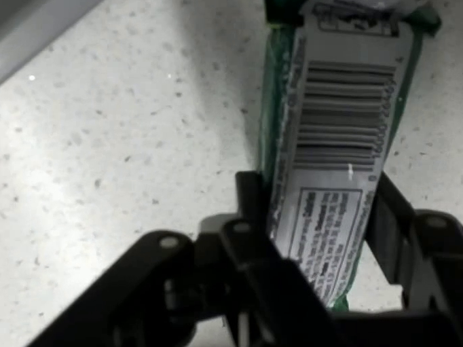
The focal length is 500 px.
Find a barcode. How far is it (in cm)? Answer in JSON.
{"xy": [349, 87], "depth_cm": 13.2}
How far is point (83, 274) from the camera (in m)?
0.20
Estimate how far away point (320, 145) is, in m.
0.14
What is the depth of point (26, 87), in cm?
16.5
